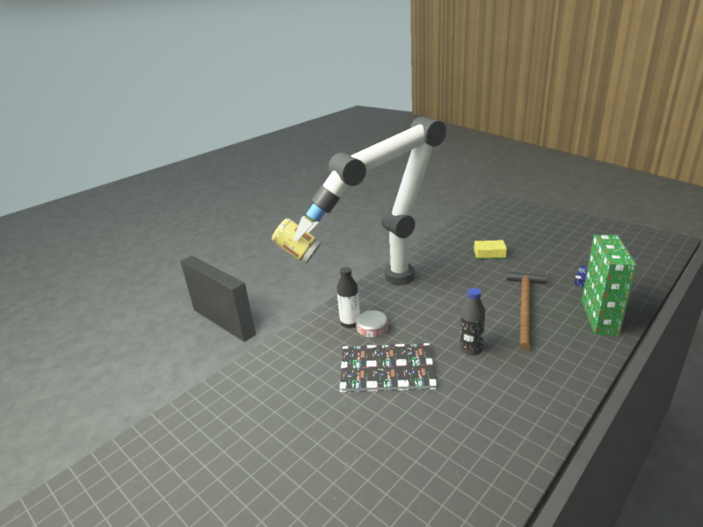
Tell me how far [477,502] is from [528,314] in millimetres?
570

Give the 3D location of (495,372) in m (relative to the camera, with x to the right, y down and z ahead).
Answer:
(0.337, 0.257, 1.151)

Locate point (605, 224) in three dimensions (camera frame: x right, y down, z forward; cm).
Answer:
(91.7, -14.1, 176.6)

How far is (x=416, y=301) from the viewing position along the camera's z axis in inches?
56.31

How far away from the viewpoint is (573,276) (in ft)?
4.875

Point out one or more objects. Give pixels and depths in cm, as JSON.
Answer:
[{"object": "box", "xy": [607, 284], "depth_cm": 116.8}, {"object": "sponge", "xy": [489, 249], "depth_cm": 159.1}, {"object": "hammer", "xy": [525, 303], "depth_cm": 133.9}, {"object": "can", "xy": [372, 324], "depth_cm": 129.2}]

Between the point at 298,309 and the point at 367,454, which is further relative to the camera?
the point at 298,309

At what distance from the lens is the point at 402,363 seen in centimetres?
118.6

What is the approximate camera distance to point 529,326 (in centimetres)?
125.9

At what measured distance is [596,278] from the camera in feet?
4.072

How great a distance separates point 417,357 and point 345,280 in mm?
268

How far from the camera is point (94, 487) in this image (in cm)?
95.7

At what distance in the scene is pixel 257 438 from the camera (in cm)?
103.3

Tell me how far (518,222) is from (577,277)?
1.471 feet

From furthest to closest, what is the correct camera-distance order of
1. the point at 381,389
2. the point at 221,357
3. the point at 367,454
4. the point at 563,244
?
the point at 221,357 > the point at 563,244 > the point at 381,389 > the point at 367,454

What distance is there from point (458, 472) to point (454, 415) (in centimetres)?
13.9

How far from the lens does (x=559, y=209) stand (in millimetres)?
1905

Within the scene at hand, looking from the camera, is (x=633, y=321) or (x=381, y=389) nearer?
(x=381, y=389)
